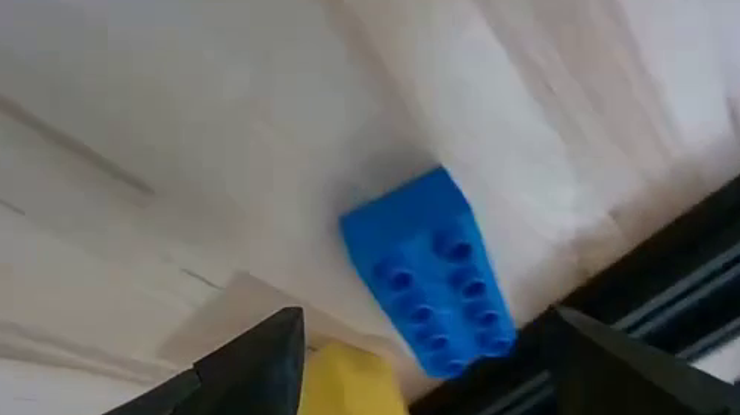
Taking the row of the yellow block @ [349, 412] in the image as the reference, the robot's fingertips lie above it.
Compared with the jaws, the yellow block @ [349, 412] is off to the left.
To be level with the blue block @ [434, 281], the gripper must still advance 0.018 m.
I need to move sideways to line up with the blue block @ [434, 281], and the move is 0.005 m right.
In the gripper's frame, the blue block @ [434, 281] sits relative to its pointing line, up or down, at 0.004 m up.
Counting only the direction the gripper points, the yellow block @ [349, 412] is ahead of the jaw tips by 0.023 m.
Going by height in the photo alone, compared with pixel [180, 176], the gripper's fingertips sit lower.
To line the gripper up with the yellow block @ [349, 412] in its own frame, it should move 0.018 m left and 0.042 m down.
